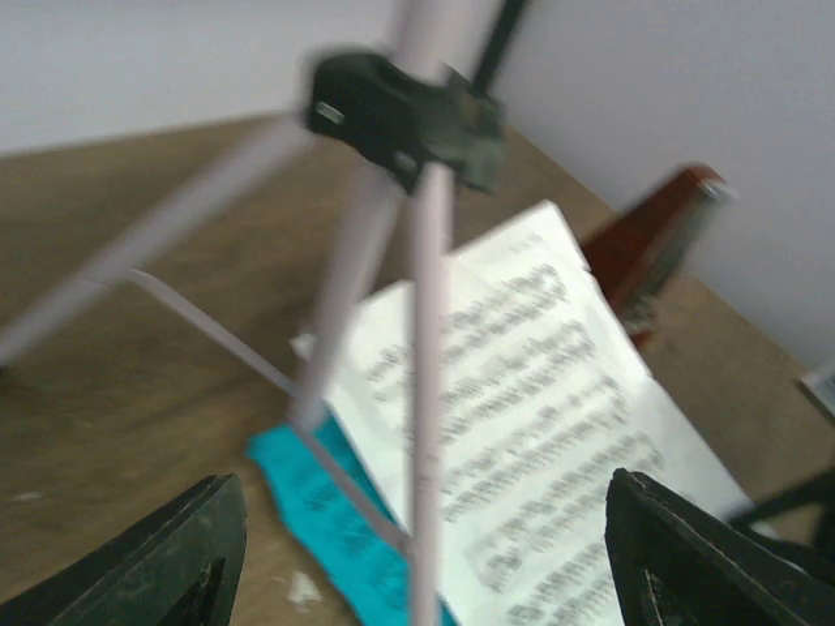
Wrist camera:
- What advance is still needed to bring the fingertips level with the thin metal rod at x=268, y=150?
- It's 11.5 centimeters.
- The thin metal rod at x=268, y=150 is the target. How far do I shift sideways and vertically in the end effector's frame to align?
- It's 5.5 centimeters left and 4.9 centimeters up.
